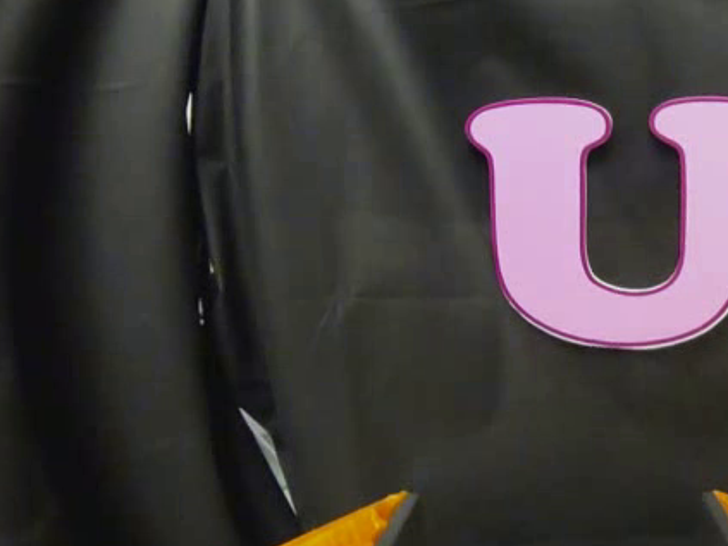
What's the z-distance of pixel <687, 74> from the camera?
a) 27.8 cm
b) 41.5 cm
b
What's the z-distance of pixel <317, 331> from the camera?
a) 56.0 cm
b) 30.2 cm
a
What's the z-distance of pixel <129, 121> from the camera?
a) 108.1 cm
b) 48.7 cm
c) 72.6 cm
b
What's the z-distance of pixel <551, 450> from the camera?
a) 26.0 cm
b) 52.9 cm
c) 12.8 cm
b
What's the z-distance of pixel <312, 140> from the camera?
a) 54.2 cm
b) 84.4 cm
a
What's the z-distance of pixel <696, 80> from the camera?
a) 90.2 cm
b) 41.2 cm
b
